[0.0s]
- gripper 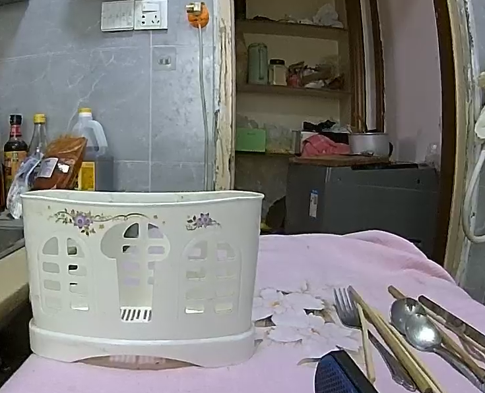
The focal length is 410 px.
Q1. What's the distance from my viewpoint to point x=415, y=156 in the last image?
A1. about 1.732 metres

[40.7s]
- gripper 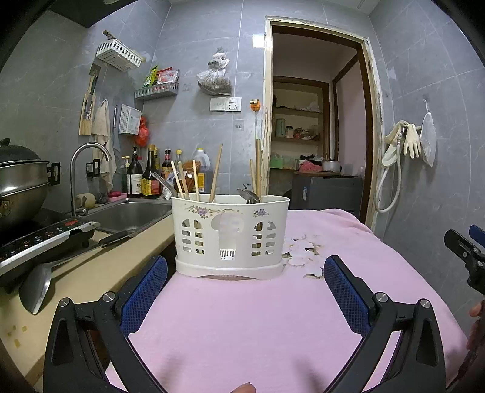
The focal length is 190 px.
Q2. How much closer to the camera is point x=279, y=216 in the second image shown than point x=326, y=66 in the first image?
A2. 2.039 metres

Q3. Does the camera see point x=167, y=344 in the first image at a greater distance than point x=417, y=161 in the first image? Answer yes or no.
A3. no

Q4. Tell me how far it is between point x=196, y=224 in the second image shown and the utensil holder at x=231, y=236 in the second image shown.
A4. about 0.054 metres

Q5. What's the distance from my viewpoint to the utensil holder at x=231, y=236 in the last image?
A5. about 0.267 metres

